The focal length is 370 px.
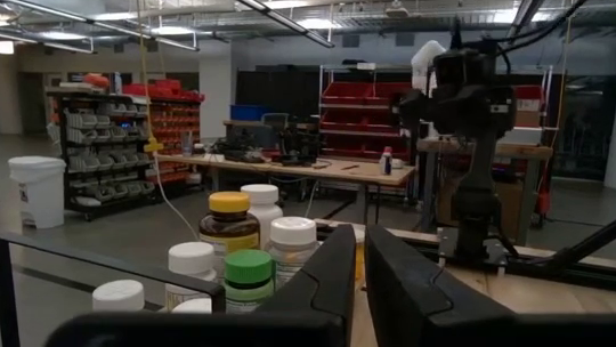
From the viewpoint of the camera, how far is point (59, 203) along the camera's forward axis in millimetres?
3601

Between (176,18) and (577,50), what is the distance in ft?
17.877

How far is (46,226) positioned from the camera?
139.38 inches

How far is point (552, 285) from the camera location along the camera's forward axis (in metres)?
0.640

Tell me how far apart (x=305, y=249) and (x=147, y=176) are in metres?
4.452

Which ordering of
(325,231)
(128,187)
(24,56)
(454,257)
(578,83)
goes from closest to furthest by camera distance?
(454,257) < (325,231) < (128,187) < (578,83) < (24,56)

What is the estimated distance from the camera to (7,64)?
5304mm

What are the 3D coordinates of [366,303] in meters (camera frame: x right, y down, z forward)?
(0.091, 0.201, 0.563)

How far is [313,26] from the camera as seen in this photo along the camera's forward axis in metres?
5.003

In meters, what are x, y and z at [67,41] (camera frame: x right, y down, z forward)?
(-3.368, -1.851, 5.403)

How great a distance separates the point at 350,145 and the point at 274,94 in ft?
4.636

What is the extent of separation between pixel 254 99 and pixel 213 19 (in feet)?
4.190

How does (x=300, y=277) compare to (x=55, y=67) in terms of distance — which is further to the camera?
(x=55, y=67)

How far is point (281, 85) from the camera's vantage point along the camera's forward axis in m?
4.939

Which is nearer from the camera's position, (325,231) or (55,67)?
(325,231)

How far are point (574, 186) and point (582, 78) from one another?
1519 millimetres

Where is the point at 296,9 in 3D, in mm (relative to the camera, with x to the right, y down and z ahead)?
(-150, -2131, 4857)

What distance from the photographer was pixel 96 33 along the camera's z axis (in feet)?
17.374

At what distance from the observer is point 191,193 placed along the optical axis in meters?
4.848

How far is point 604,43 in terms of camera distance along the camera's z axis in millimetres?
4575

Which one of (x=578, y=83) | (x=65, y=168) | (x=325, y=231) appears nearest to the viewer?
(x=325, y=231)

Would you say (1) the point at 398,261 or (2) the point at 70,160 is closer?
(1) the point at 398,261

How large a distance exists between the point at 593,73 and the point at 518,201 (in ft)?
11.017
